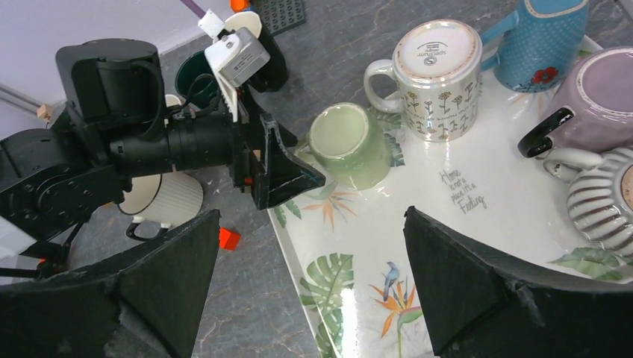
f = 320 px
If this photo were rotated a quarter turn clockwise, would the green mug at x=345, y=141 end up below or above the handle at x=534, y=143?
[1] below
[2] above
[2]

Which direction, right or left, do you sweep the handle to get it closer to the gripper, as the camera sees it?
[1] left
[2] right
[1]

